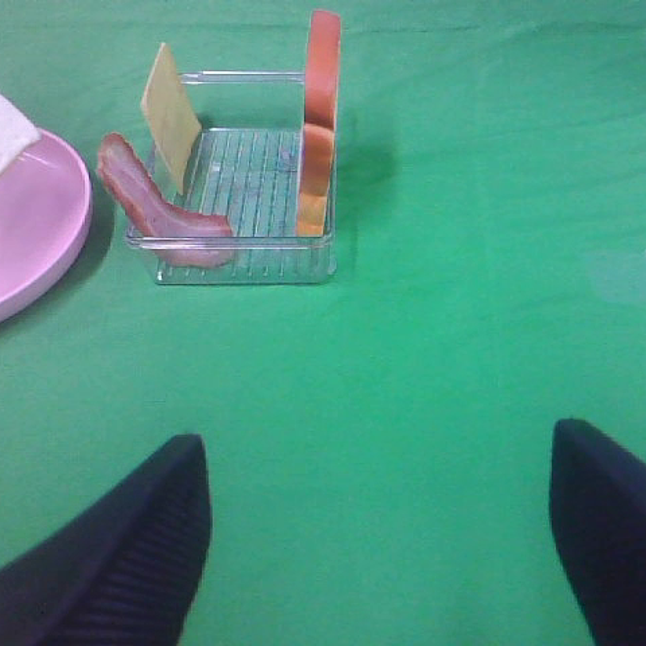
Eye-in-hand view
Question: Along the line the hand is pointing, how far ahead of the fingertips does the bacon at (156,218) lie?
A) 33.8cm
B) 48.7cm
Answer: A) 33.8cm

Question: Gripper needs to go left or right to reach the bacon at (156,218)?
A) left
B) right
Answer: A) left

